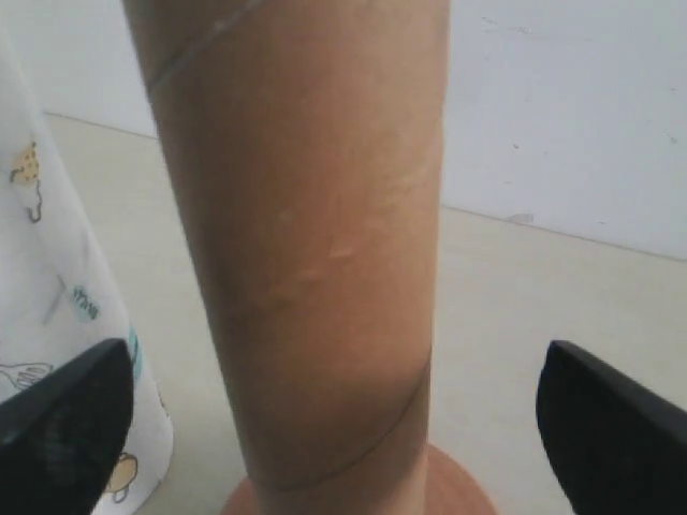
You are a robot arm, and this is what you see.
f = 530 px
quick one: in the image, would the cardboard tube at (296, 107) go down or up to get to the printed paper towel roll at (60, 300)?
down
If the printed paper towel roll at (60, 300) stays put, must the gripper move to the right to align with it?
nope
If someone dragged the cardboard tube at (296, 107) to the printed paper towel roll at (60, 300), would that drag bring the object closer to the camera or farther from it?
farther
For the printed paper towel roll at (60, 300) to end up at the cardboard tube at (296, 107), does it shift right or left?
right
